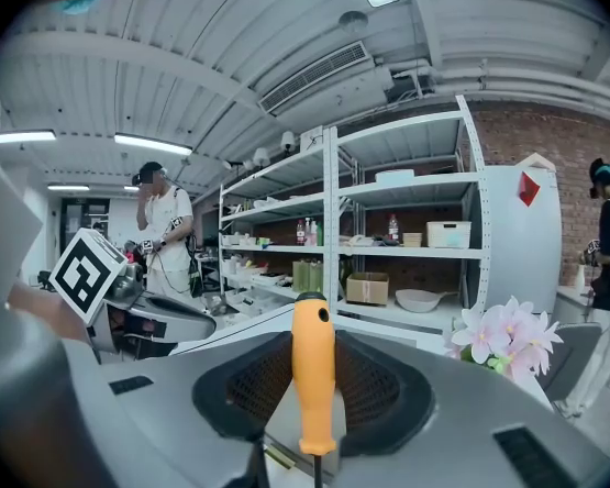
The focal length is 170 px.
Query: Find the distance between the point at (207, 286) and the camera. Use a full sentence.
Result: The point at (207, 286) is at a depth of 3.39 m.
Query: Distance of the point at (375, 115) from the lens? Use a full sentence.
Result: The depth of the point at (375, 115) is 1.53 m.
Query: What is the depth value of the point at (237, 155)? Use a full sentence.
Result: Looking through the camera, the point at (237, 155) is about 3.17 m away.
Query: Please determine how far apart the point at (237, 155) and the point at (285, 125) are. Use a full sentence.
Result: Between the point at (237, 155) and the point at (285, 125), the distance is 1.77 m.
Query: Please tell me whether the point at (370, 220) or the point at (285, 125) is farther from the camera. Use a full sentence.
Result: Depth comparison of the point at (370, 220) and the point at (285, 125): the farther is the point at (285, 125).
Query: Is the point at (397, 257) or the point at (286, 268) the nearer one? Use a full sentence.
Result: Of the point at (397, 257) and the point at (286, 268), the one in front from the camera's view is the point at (397, 257).
